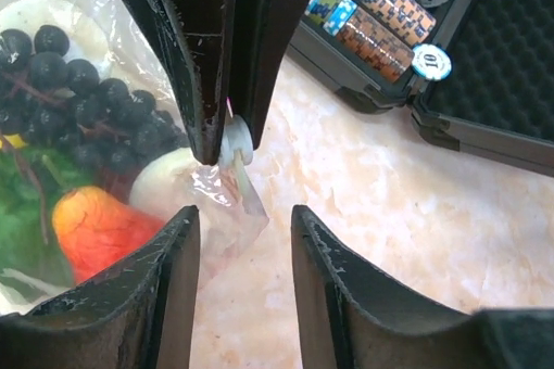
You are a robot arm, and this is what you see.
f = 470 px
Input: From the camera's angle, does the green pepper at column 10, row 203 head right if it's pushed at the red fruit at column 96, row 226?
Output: Yes
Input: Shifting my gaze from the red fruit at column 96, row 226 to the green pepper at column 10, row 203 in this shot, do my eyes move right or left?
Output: Left
